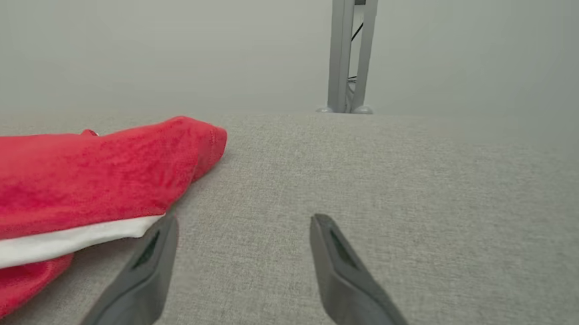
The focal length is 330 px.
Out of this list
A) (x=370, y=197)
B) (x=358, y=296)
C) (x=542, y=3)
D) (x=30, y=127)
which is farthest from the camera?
(x=542, y=3)

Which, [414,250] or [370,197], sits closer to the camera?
[414,250]

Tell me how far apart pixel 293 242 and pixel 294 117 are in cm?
19.3

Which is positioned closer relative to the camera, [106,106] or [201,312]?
[201,312]

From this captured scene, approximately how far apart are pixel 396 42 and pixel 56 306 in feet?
1.961

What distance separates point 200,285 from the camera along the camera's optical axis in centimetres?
16.6

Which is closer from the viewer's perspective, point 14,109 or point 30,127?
point 30,127

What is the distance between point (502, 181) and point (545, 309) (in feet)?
0.347

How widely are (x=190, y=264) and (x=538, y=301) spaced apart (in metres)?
0.175

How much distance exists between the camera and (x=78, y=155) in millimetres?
183

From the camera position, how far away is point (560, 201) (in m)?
0.229

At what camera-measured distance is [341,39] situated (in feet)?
1.961

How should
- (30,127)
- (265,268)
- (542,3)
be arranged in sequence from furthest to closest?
(542,3), (30,127), (265,268)

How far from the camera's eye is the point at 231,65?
2.097 ft

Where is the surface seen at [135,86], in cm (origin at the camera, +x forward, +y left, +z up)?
(68.8, 33.4, 16.7)

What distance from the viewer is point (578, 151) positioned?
0.289m

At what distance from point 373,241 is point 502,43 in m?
0.519

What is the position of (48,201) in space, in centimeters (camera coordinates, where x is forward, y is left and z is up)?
(15.9, 13.1, -2.0)

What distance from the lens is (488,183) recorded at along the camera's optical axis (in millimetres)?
244

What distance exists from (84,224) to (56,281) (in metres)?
0.043

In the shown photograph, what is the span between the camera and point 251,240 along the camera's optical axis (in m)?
0.193

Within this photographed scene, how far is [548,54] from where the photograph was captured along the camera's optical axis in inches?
22.34

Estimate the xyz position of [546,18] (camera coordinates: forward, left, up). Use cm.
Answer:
(54.1, -36.9, 20.7)
